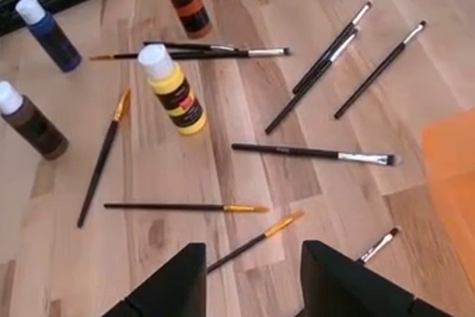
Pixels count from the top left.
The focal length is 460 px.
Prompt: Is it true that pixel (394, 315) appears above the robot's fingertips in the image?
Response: No.

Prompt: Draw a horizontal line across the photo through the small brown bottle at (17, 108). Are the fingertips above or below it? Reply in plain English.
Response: In the photo, the fingertips are below the small brown bottle at (17, 108).

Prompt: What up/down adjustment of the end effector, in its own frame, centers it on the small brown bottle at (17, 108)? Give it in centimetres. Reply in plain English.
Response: For the arm to point straight at the small brown bottle at (17, 108), its up/down shift in the end effector's frame is 3.8 centimeters down.

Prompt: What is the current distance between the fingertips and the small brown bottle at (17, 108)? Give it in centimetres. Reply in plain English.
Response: The separation between the fingertips and the small brown bottle at (17, 108) measures 41.6 centimeters.

